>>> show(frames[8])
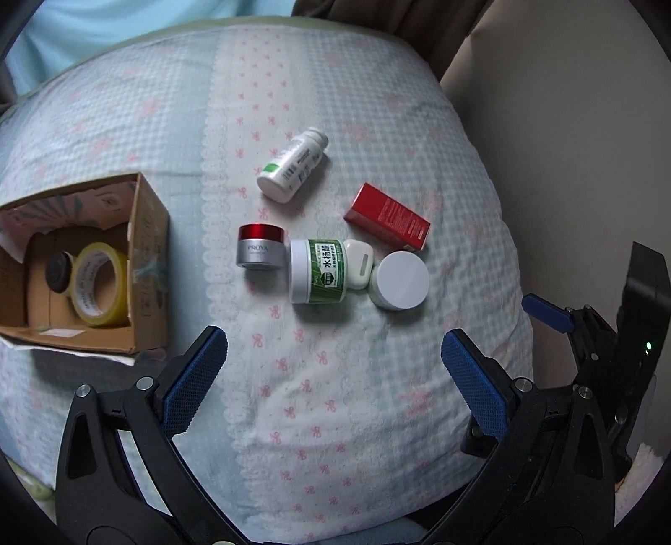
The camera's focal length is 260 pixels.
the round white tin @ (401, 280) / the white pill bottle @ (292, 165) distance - 18 centimetres
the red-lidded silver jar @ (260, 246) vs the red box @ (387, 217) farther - the red box
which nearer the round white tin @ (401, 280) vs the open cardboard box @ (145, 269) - the open cardboard box
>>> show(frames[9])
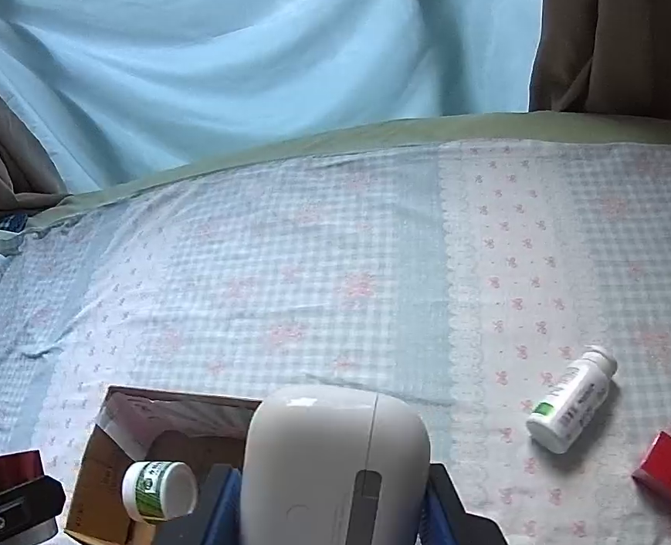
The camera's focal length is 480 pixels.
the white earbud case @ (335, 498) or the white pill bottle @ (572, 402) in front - the white earbud case
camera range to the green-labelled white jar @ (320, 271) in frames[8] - 24 centimetres
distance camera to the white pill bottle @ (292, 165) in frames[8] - 28 centimetres
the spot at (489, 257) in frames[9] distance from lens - 54 centimetres
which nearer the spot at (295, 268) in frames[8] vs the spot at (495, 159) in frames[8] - the spot at (295, 268) in frames[8]
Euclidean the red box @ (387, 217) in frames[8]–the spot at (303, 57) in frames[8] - 37 centimetres
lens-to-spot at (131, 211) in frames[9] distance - 84 centimetres
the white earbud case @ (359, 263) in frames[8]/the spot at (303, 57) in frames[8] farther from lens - the spot at (303, 57) in frames[8]
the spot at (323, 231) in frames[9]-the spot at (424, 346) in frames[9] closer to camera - the spot at (424, 346) in frames[9]
